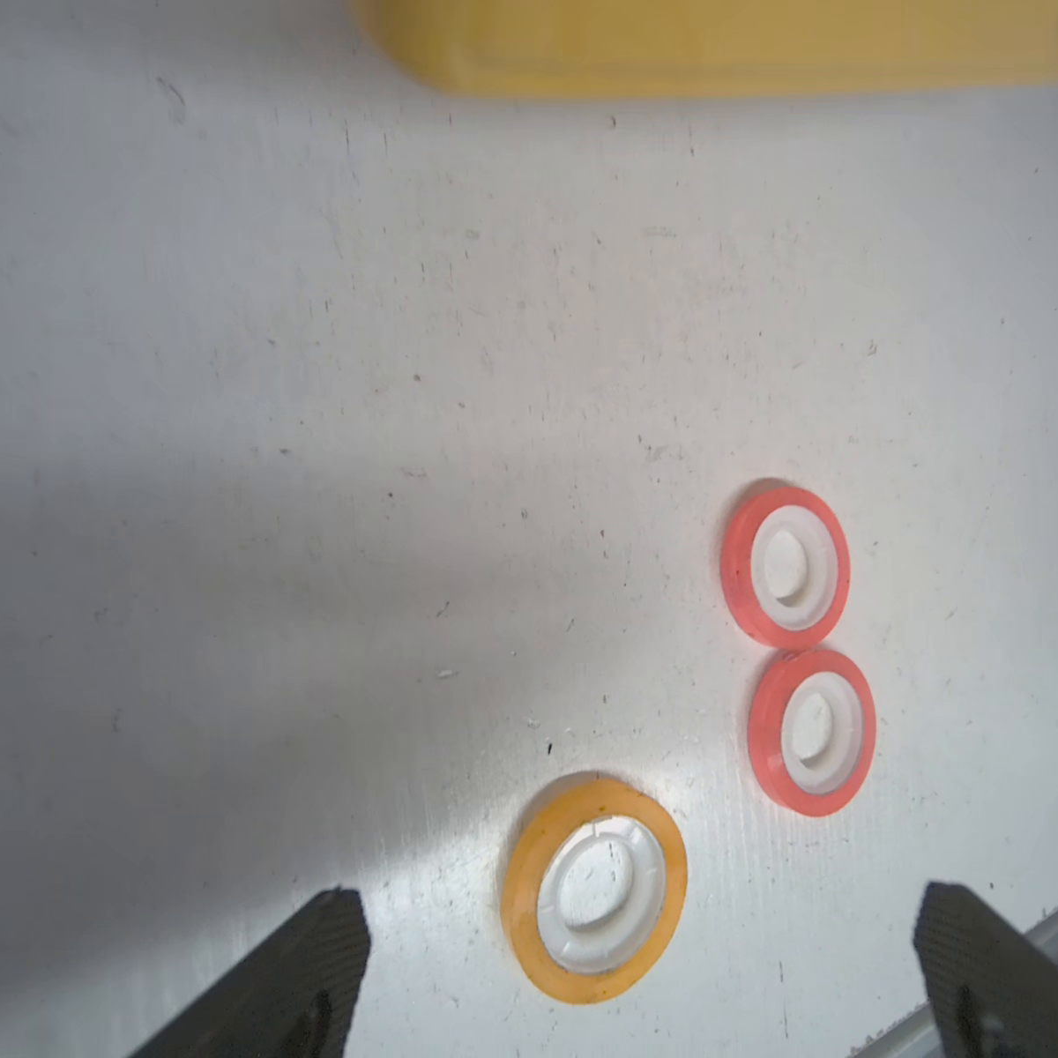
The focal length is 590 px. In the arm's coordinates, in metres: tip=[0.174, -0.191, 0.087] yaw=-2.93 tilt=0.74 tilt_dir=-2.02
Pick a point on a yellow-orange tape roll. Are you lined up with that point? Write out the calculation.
Yellow-orange tape roll: at (600, 802)
Where the gripper would land if it went straight down: (461, 779)
Gap right in the image ~ 0.041 m
Gap up in the image ~ -0.011 m
Image right, in the arm's axes = (cos(yaw), sin(yaw)) = (cos(-2.93), sin(-2.93)) = (-0.978, -0.210)
Image up, in the arm's axes = (-sin(yaw), cos(yaw)) = (0.210, -0.978)
Move = gap right * image right + gap up * image up = 0.041 * (-0.978, -0.210) + (-0.011) * (0.210, -0.978) = (-0.042, 0.002) m
New position = tip + move = (0.174, -0.191) + (-0.042, 0.002) = (0.132, -0.189) m
Length of the move = sqrt((-0.042)**2 + 0.002**2) = 0.042 m
Lined up (within 0.02 m)? 0.042 >= 0.02, so no
